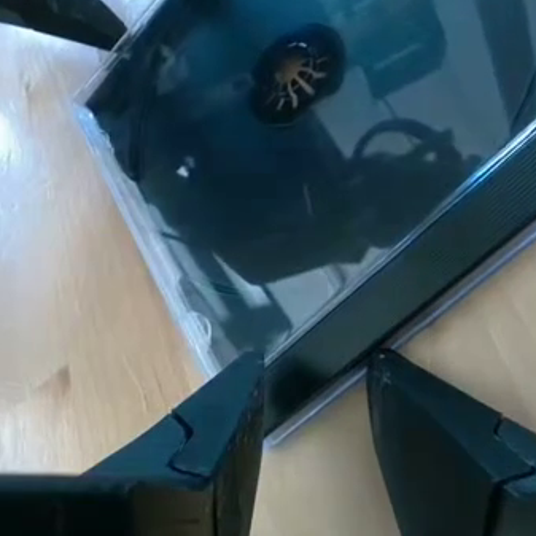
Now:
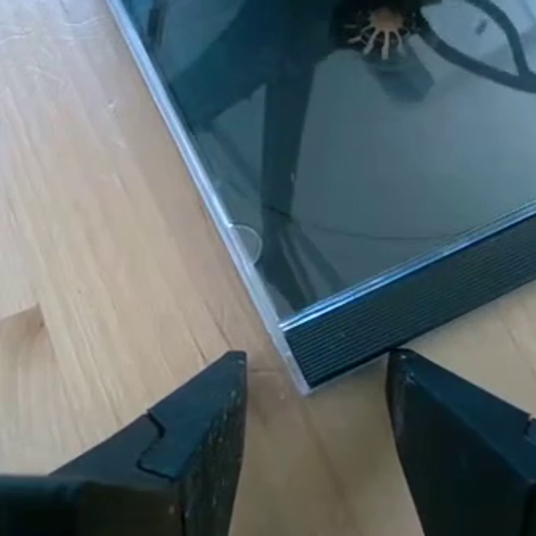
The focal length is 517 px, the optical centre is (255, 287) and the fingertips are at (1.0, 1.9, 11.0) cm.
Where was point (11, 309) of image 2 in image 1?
[54, 368]
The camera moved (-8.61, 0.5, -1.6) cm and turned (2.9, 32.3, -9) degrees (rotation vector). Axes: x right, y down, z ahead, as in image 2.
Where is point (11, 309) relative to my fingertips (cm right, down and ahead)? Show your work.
Match in image 1: (54, 368)
Lens distortion: small
Corrected for the turn = (54, 368) rotated by (-2.9, -32.3, 9) degrees = (-474, 367)
Shift in x = -474 - 11 = -485 px
Pixels from centre = -474 - 255 = -729 px
Depth = (focal length * move right - pixels from centre * move ahead) / shift = (517 * (-8.61) - (-729) * (-1.6)) / (-485) = (-4451.37 - 1166.4) / (-485) = -5617.77 / (-485) = 11.6 cm
Right of the camera = (x - centre x) * depth / focal length = (11 - 255) * 11.6 / 517 = -5.5 cm
Down from the camera = (y - centre y) * depth / focal length = (309 - 287) * 11.6 / 517 = 0.5 cm
Offset = (right, down, depth) - fingertips = (-5.5, 0.5, 11.6) - (1.0, 1.9, 11.0) = (-6.5, -1.4, 0.6) cm
Would the fingertips close on that exact spot? no
